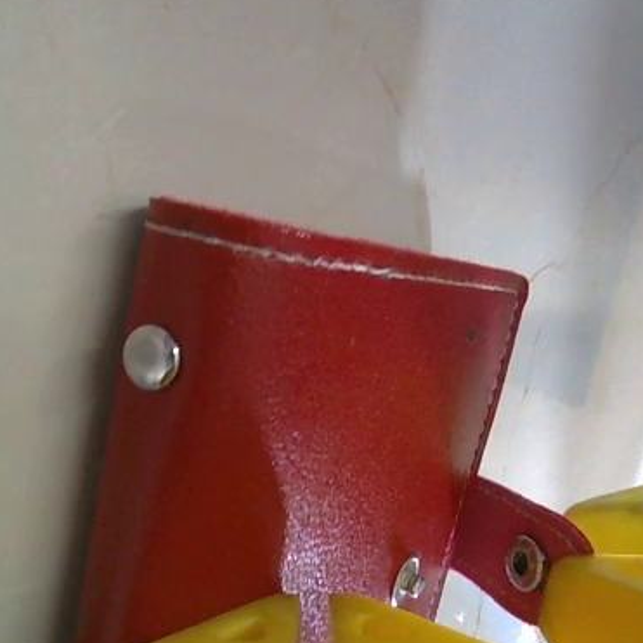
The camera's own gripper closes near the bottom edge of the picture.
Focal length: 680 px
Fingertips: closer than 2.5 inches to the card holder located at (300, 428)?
yes
